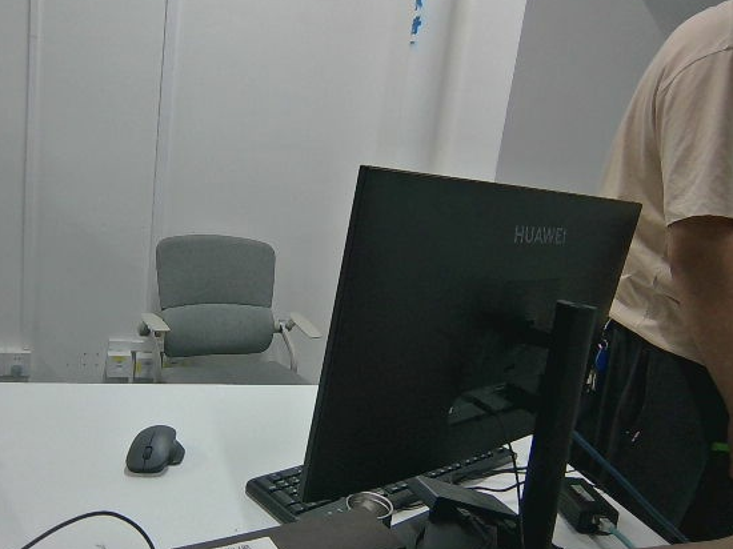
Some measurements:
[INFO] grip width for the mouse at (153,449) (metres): 0.077
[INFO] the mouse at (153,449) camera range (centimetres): 85.8
